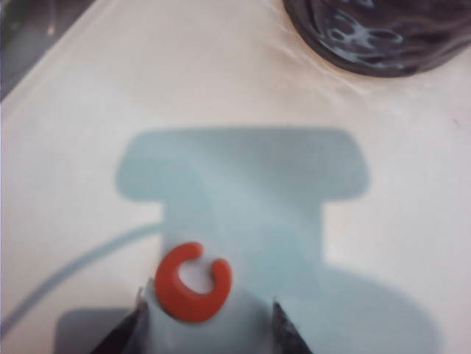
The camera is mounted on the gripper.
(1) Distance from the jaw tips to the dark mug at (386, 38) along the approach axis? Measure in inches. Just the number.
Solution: 1.4
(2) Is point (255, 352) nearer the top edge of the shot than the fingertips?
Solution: no
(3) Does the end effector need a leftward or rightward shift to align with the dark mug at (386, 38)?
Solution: right
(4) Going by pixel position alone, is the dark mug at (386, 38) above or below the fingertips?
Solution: above
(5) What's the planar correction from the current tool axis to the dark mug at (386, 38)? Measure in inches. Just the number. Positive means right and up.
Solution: 1.9, 2.6
